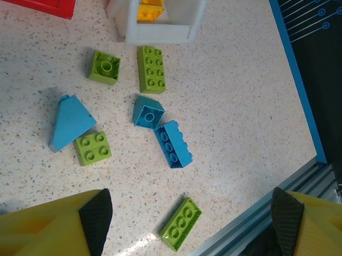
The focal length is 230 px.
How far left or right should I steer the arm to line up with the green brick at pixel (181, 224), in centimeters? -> 1.5 left
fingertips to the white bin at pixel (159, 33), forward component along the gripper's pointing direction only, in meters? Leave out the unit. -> 0.269
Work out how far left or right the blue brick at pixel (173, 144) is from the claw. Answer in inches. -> 1.0 left
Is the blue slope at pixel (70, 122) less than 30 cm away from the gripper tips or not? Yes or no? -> yes
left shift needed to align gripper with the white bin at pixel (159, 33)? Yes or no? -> yes
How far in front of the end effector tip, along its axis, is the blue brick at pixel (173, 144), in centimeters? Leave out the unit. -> 18.8
